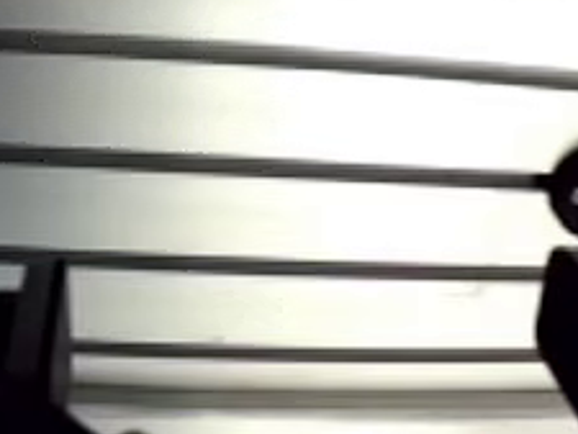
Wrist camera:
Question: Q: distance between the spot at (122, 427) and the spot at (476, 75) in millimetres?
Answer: About 228 mm.

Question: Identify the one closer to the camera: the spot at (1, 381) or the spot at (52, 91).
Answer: Looks like the spot at (1, 381).

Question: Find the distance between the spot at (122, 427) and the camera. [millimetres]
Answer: The spot at (122, 427) sits about 456 mm away.

